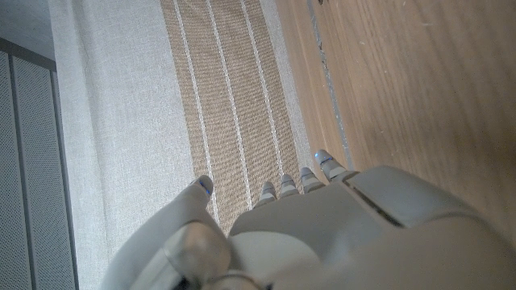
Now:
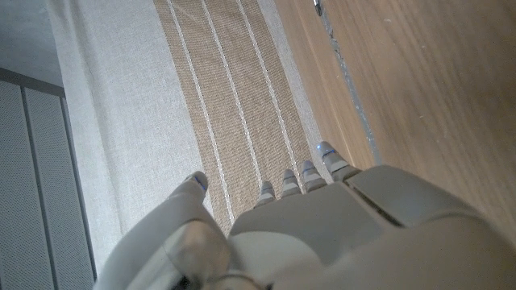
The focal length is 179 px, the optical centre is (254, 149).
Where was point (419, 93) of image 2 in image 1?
[381, 111]
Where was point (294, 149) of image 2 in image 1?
[281, 149]
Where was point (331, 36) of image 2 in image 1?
[320, 48]
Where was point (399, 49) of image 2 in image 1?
[369, 70]
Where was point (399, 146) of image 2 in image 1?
[366, 156]
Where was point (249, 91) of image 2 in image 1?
[243, 88]
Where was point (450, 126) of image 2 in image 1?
[400, 142]
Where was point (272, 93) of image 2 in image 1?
[266, 93]
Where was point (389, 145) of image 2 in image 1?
[358, 154]
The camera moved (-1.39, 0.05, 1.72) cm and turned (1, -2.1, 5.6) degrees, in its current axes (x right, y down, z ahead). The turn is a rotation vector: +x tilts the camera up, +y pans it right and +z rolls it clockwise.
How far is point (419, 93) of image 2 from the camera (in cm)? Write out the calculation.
Same point in image 1: (381, 111)
Lens distortion: small
Corrected for the turn = (381, 111) rotated by (-1, 2.1, -5.6) degrees = (386, 100)
Parallax in x = 386 − 419 = -33 px
Pixels from centre = 386 − 254 = 132 px
Depth = (focal length × move right − pixels from centre × move ahead) / parallax = (179 × (-1.39) − 132 × 1.72) / (-33) = (-248.81 − 227.04) / (-33) = -475.85 / (-33) = 14.4 cm
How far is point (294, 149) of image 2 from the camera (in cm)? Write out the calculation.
Same point in image 1: (281, 149)
Lens distortion: small
Corrected for the turn = (281, 149) rotated by (-1, 2.1, -5.6) degrees = (288, 149)
Parallax in x = 288 − 294 = -6 px, too small to triangulate
Depth by eye ≈ 51.9 cm
